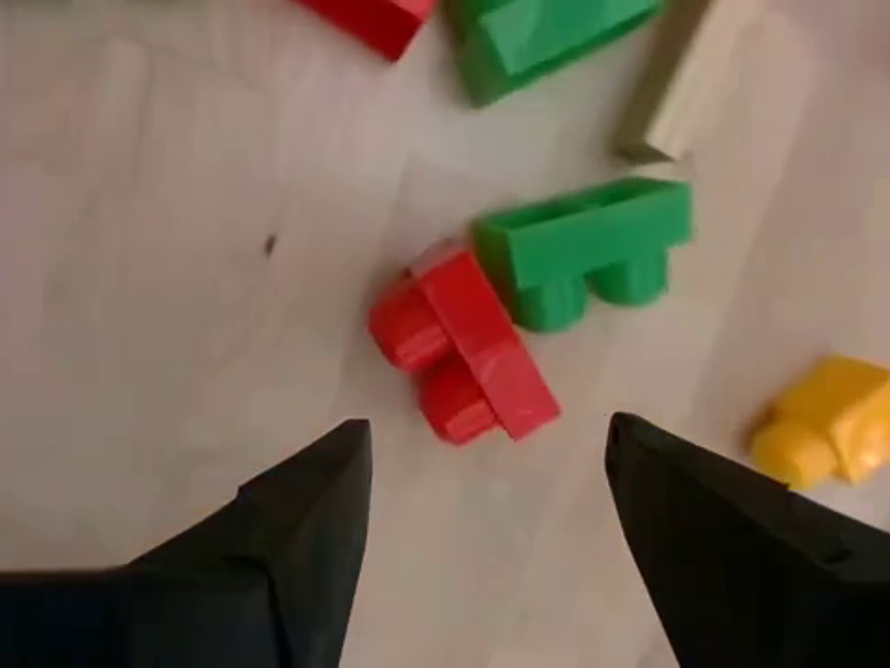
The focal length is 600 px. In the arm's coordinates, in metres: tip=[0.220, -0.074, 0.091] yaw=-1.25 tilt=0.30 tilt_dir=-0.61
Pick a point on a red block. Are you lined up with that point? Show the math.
Red block: pixel (462, 344)
Spot straight below the gripper: (399, 348)
Gap right in the image ≈ 0.019 m
Gap up in the image ≈ 0.002 m
Image right, in the arm's axes = (cos(yaw), sin(yaw)) = (cos(-1.25), sin(-1.25)) = (0.315, -0.949)
Image up, in the arm's axes = (-sin(yaw), cos(yaw)) = (0.949, 0.315)
Move = gap right × image right + gap up × image up = 0.019 × (0.315, -0.949) + 0.002 × (0.949, 0.315) = (0.008, -0.017) m
New position = tip + move = (0.220, -0.074) + (0.008, -0.017) = (0.228, -0.091) m
Length of the move = √(0.008² + (-0.017)²) = 0.019 m
Lined up (within 0.02 m)? 0.019 < 0.02, so yes
